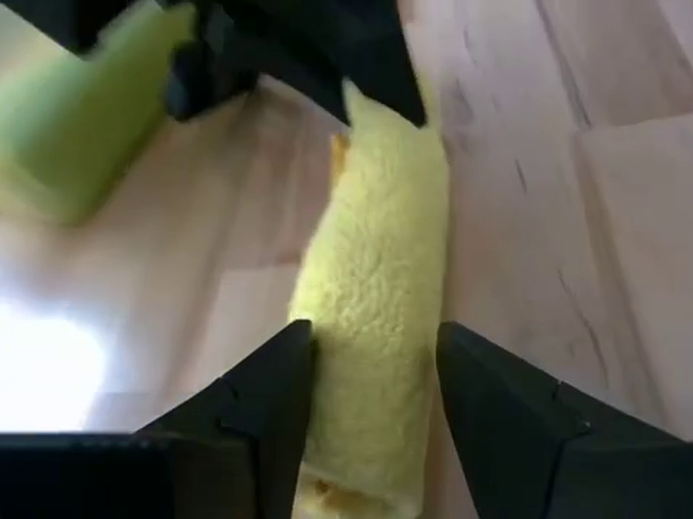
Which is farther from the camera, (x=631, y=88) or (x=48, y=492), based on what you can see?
(x=631, y=88)

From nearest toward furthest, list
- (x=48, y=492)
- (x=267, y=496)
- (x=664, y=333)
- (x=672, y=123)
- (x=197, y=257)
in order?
(x=48, y=492)
(x=267, y=496)
(x=664, y=333)
(x=672, y=123)
(x=197, y=257)

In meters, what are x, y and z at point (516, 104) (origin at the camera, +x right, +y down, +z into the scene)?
(0.067, -0.061, 0.185)

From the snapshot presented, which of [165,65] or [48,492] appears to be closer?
[48,492]

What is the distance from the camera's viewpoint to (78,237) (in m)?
0.243

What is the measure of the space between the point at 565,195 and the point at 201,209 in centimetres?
15.5

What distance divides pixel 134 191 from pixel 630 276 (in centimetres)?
22.8

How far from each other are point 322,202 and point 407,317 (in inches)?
3.59

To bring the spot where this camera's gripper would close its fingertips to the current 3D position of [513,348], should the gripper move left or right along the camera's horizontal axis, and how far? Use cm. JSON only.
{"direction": "right", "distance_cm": 3.9}

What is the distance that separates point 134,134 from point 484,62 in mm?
180

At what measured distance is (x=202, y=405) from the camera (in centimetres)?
6.4

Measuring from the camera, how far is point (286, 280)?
0.178 metres

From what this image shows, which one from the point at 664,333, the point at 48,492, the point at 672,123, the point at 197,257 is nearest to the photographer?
the point at 48,492

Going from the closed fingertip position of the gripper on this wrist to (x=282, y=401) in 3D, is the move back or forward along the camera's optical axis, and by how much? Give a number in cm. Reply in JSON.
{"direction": "back", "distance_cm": 4.0}

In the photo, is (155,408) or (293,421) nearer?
(293,421)

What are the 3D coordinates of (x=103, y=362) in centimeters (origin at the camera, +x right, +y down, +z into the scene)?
(-10.1, 4.3, 19.1)

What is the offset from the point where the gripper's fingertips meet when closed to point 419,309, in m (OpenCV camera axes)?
(0.010, -0.008, 0.008)

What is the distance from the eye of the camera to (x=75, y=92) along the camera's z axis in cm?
21.5

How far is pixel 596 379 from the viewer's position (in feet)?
0.406

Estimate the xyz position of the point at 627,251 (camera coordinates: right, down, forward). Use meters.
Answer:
(0.084, -0.002, 0.140)

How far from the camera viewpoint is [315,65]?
0.165 meters

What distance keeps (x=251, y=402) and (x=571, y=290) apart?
10.9 centimetres

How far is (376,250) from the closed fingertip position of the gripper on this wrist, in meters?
0.025

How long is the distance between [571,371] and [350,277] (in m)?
0.066

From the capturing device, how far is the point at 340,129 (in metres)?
0.218

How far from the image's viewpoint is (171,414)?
6.3 cm

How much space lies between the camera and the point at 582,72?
0.603 feet
